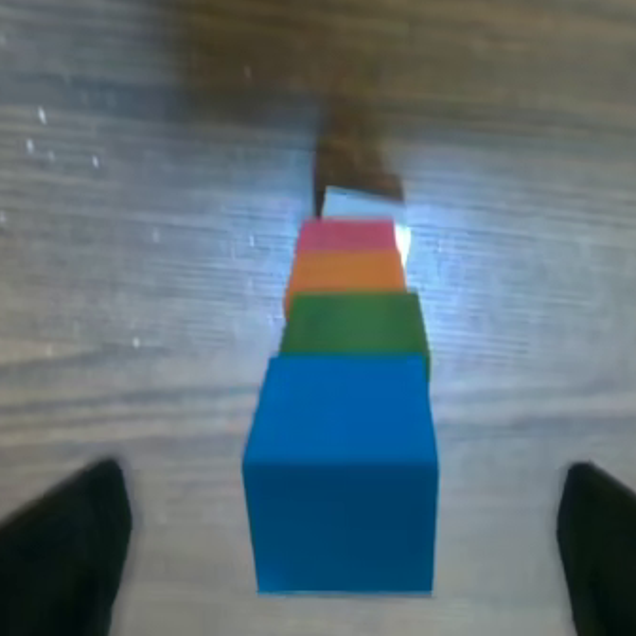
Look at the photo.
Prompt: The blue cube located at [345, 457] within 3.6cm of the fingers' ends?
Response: yes

